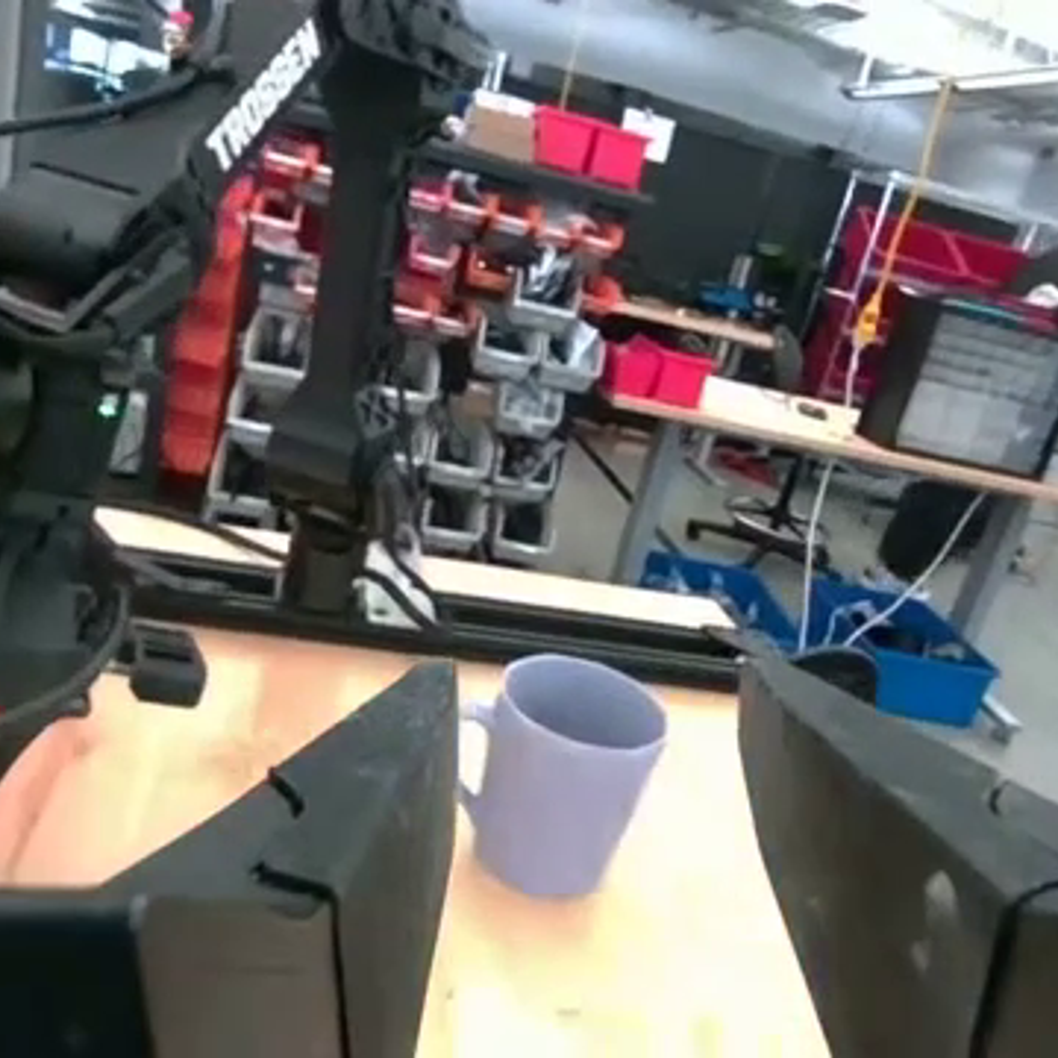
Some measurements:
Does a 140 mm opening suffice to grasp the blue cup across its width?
Yes
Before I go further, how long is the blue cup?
Roughly 117 mm
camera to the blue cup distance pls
Roughly 502 mm
